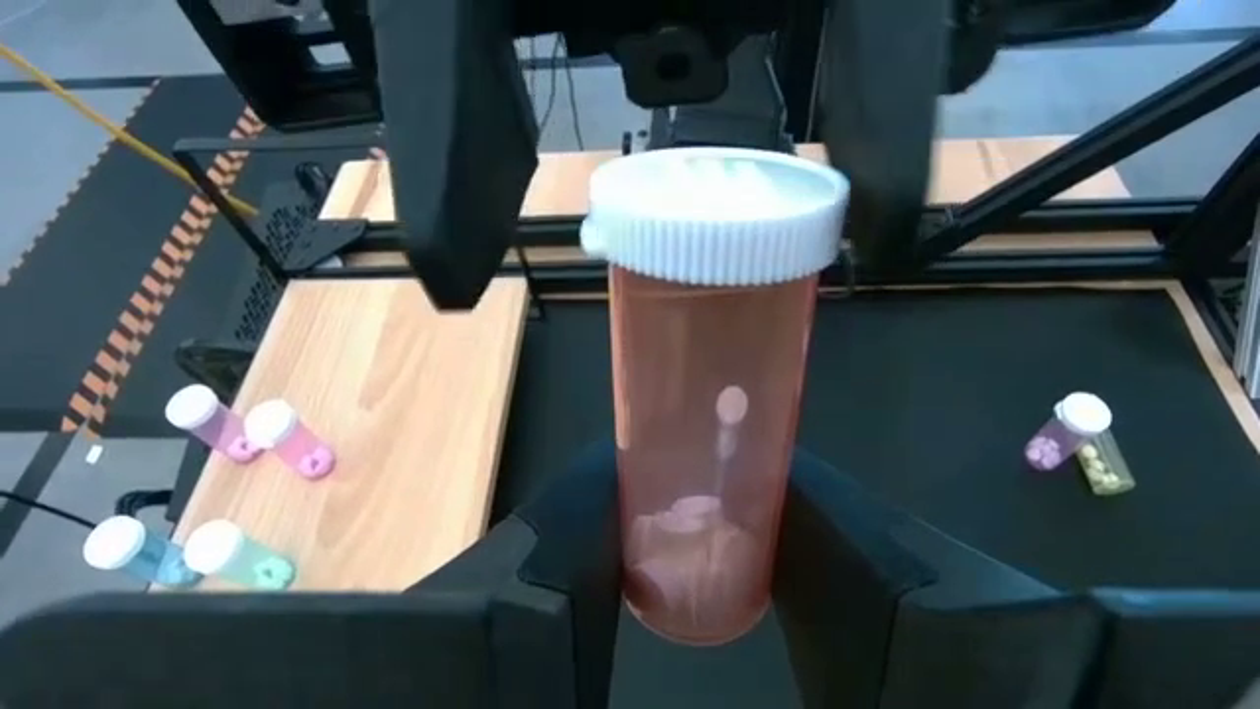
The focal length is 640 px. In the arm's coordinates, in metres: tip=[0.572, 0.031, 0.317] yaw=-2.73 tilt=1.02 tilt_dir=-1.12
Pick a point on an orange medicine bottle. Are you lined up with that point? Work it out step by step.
Orange medicine bottle: at (701, 434)
Going straight down, the gripper lands at: (693, 471)
Error right in the image ≈ 0.000 m
Error up in the image ≈ -0.015 m (measured in the arm's xy plane; from this camera angle, the point appears above the landing spot)
Image right, in the arm's axes = (cos(yaw), sin(yaw)) = (cos(-2.73), sin(-2.73)) = (-0.916, -0.400)
Image up, in the arm's axes = (-sin(yaw), cos(yaw)) = (0.400, -0.916)
Move = error right * image right + error up * image up = 0.000 * (-0.916, -0.400) + (-0.015) * (0.400, -0.916) = (-0.006, 0.014) m
New position = tip + move = (0.572, 0.031) + (-0.006, 0.014) = (0.566, 0.045) m
Length of the move = sqrt((-0.006)^2 + 0.014^2) = 0.015 m
Lined up (within 0.02 m)? 0.015 < 0.02, so yes
